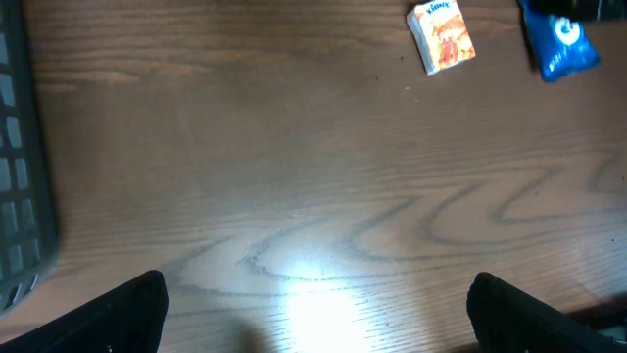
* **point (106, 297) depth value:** 7.4 cm.
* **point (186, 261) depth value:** 34.4 cm.
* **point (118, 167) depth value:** 33.2 cm.
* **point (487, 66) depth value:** 38.2 cm.
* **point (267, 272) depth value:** 35.6 cm.
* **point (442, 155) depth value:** 37.8 cm.
